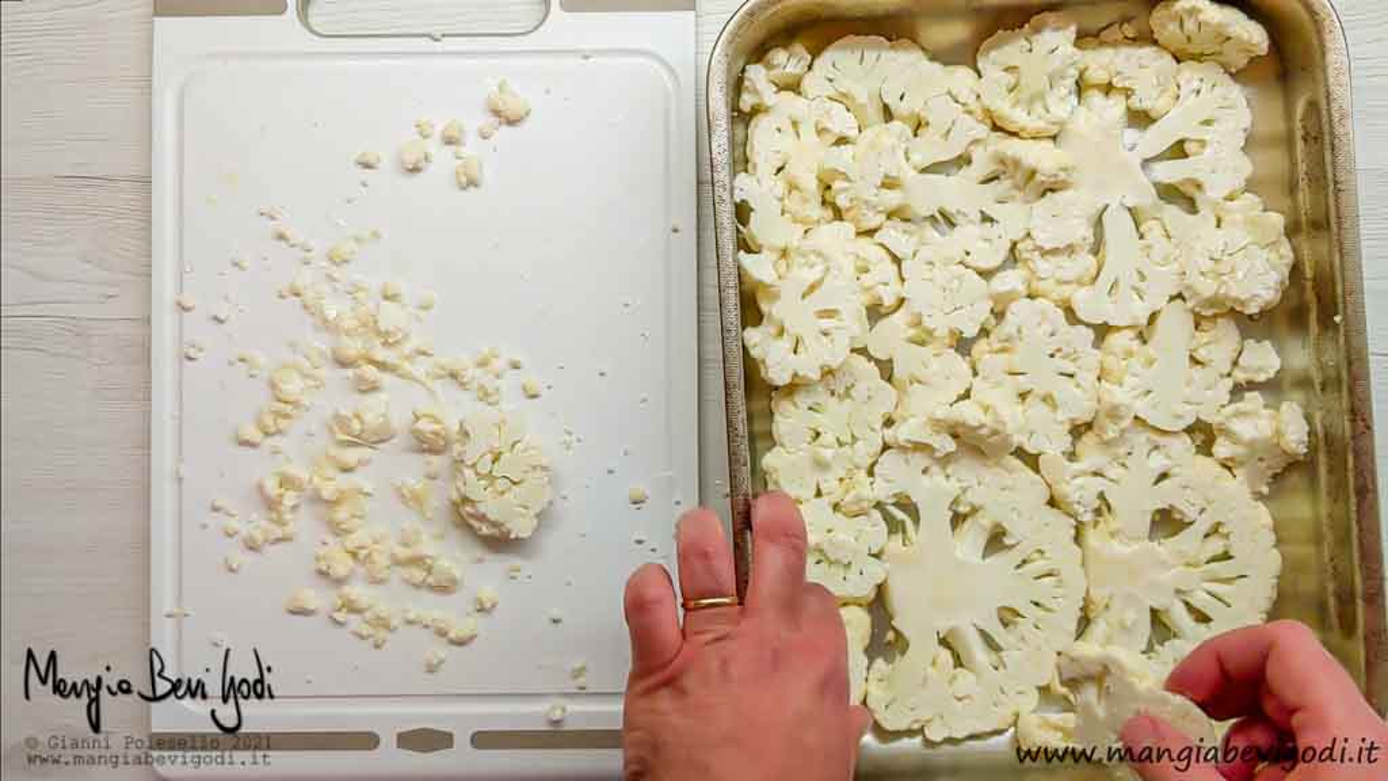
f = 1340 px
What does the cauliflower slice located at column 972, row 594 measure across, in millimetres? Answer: Just about 82 millimetres.
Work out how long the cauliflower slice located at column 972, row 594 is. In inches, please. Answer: Approximately 4.7 inches.
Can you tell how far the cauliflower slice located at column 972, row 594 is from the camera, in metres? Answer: 0.573 metres.
